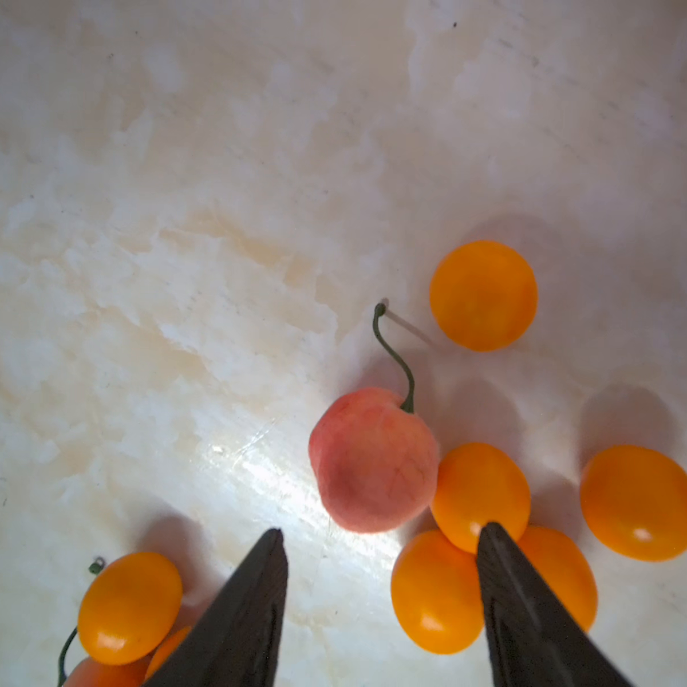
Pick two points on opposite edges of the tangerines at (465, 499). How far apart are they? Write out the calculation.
True span ≈ 3.2 cm
Endpoints: (431, 511), (526, 479)
Span in the image = sqrt((526 - 431)^2 + (511 - 479)^2) = 100 px
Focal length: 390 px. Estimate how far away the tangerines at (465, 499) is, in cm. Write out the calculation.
Depth = focal length * true span / span in the image = 390 * 3.2 / 100 = 12.5 cm
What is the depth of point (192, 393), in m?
0.15
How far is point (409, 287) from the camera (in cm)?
14.2
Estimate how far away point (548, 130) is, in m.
0.13
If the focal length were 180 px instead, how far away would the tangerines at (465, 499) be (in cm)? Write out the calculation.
Depth = focal length * true span / span in the image = 180 * 3.2 / 100 = 5.8 cm
